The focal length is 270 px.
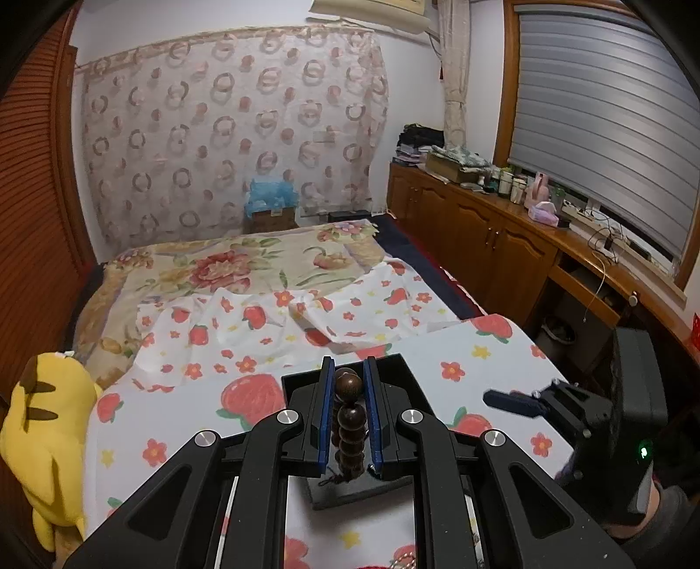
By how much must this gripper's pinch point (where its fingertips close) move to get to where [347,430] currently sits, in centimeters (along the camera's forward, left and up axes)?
(-1.4, 0.1, -2.8)

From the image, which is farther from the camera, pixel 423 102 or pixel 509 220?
pixel 423 102

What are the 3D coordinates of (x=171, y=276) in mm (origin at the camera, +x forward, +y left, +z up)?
(936, 739, 87)

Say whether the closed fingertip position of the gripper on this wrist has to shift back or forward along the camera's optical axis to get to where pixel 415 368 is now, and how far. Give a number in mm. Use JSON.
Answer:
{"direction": "forward", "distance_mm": 204}

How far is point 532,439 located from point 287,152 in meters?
2.027

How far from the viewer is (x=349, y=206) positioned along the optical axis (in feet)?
6.815

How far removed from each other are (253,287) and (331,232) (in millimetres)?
535

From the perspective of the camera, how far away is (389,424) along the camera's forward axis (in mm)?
78

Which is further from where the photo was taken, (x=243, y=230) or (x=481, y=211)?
(x=243, y=230)

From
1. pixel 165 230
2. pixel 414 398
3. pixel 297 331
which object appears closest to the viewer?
pixel 414 398

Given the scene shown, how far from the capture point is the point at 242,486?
49 mm

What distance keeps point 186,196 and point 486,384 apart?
2010 mm

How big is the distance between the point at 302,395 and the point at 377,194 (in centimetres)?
227.7

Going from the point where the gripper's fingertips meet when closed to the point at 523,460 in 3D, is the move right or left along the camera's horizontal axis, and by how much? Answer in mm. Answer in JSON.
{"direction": "right", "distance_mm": 48}

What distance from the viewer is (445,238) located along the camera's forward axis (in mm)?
1684

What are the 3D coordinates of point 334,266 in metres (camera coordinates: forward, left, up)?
(1.072, 0.060, 0.124)

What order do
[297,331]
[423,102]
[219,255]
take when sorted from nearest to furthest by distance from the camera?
[297,331], [219,255], [423,102]

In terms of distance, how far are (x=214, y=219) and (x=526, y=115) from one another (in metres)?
2.346

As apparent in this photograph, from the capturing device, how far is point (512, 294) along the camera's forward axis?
125.8 cm

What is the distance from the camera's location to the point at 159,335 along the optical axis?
61.6 centimetres

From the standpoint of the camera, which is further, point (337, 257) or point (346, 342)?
point (337, 257)

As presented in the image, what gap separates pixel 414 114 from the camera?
180.6 cm

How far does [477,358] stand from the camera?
0.350m

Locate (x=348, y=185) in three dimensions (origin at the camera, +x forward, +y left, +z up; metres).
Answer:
(1.980, 0.014, 0.876)

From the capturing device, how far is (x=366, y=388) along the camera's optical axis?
0.323 feet

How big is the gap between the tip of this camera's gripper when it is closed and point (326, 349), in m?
0.551

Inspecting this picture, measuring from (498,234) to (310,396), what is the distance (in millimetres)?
1471
